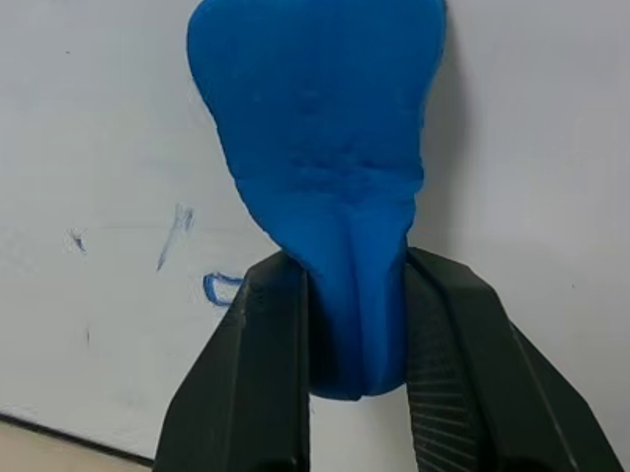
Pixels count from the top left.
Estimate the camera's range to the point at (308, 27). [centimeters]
Roughly 8 centimeters.
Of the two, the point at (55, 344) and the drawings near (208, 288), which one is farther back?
The farther one is the point at (55, 344).
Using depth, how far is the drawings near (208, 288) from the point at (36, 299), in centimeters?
About 5 centimeters apart.
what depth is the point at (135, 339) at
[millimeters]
Estimated at 161 millimeters.
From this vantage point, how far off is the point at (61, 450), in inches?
Somewhere near 8 inches.
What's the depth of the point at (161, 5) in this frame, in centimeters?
The point at (161, 5) sits about 10 centimeters away.
